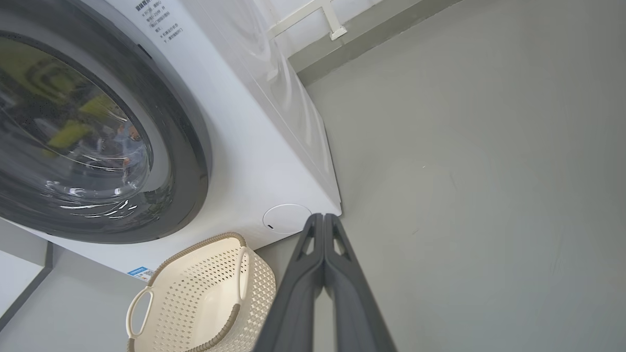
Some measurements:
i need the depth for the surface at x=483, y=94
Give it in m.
0.605 meters

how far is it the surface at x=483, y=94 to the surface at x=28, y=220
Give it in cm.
95.3 centimeters

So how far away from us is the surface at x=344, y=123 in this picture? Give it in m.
0.801 meters

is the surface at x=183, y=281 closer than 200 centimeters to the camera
yep

